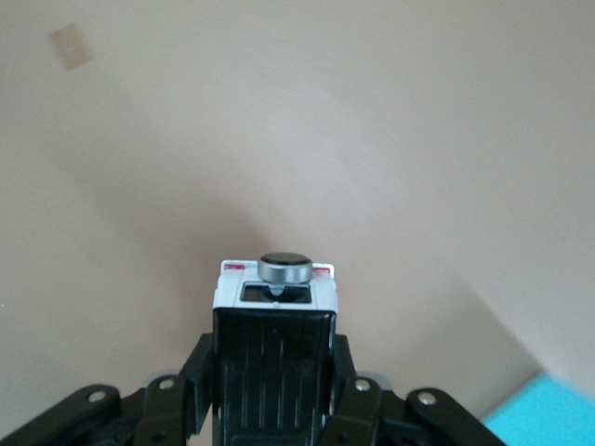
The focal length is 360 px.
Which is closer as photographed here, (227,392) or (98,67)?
(227,392)

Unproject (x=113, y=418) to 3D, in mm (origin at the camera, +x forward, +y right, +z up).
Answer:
(105, -55, -58)

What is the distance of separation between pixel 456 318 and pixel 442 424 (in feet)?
0.808

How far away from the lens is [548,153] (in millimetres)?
308

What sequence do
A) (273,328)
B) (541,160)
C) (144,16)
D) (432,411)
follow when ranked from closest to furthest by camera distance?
(432,411)
(273,328)
(144,16)
(541,160)

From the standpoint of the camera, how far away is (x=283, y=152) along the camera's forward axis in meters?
0.292

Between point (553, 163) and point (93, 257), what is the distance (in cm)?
39.7

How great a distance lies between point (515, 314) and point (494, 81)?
0.205m

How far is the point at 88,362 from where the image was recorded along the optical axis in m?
0.300

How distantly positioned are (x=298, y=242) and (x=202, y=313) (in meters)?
0.101

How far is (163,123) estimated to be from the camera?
283 millimetres

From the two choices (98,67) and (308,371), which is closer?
(308,371)

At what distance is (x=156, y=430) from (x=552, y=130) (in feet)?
1.178

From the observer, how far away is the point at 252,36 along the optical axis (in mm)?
280

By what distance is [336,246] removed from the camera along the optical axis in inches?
11.96

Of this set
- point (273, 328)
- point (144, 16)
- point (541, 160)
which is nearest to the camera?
point (273, 328)

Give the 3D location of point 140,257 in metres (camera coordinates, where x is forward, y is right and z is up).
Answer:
(0.293, -0.130, -0.027)

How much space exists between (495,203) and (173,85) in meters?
0.284

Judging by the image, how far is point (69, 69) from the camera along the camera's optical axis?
27.3cm

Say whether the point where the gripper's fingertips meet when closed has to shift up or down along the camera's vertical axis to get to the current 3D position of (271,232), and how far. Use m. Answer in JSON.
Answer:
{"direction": "up", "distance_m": 0.053}

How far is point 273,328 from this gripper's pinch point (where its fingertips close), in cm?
4.3

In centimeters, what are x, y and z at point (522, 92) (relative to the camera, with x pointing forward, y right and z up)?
(30.1, 18.8, 11.2)

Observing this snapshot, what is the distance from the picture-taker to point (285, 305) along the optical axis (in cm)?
13.1

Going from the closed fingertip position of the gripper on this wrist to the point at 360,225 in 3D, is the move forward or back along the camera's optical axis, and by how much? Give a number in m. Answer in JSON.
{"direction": "forward", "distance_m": 0.140}

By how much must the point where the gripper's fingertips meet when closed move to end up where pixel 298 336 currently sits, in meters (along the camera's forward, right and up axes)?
(-0.036, 0.010, 0.020)

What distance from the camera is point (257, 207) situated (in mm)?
295

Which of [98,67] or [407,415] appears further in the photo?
[98,67]
